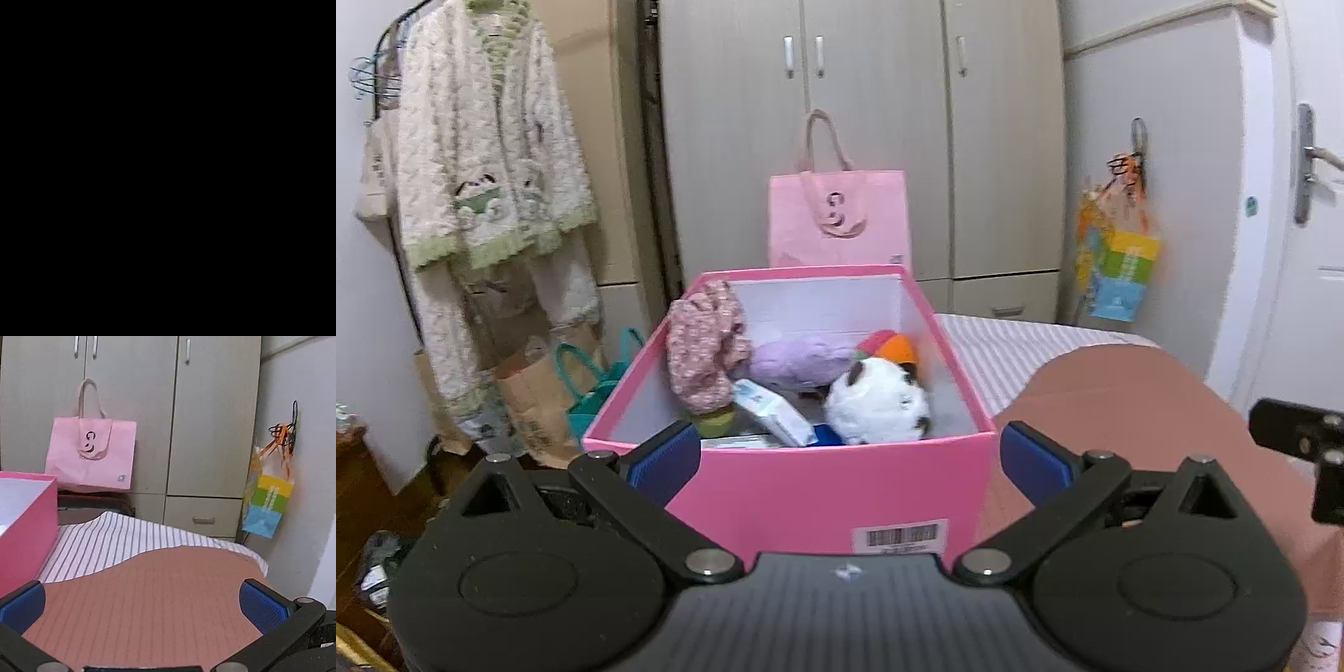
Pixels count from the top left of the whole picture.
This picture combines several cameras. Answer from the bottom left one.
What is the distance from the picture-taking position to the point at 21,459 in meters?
1.12

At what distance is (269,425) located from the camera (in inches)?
43.95

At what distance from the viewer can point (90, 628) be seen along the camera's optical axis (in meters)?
0.32

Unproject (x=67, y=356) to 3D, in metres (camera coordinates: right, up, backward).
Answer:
(-0.371, 0.567, -1.016)

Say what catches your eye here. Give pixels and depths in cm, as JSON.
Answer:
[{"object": "bare reddish bedspread", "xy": [149, 593], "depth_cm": 39.7}]

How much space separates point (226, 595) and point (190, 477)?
87.0 cm

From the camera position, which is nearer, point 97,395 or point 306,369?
point 306,369

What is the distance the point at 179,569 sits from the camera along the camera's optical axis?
0.46 meters

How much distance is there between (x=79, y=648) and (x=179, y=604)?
0.14 m

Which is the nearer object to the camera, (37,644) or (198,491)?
(37,644)

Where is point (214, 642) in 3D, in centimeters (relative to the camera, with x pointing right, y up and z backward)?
(5.5, -15.6, -32.0)

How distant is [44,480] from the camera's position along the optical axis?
1.544 ft

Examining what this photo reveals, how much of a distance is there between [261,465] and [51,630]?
0.75 metres

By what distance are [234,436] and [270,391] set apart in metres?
0.24

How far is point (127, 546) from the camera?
508mm

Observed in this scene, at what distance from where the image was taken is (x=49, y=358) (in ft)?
3.31

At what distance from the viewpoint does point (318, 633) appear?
7.5 centimetres

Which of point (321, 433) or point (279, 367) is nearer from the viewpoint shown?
point (321, 433)
